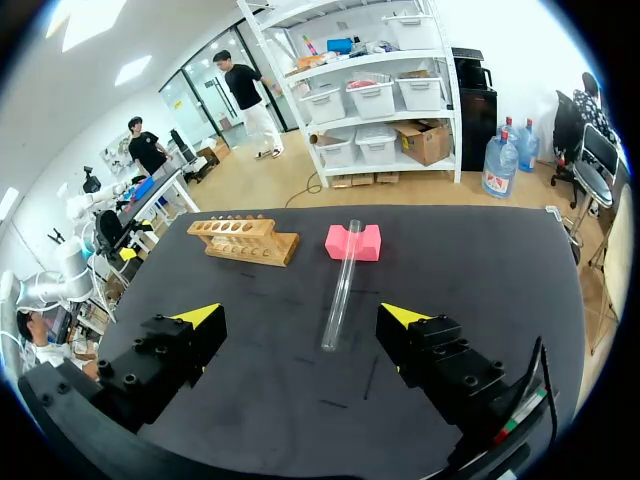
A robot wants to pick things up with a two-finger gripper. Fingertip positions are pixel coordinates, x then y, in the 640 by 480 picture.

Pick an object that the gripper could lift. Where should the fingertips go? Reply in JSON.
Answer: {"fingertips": [[333, 283], [359, 286]]}

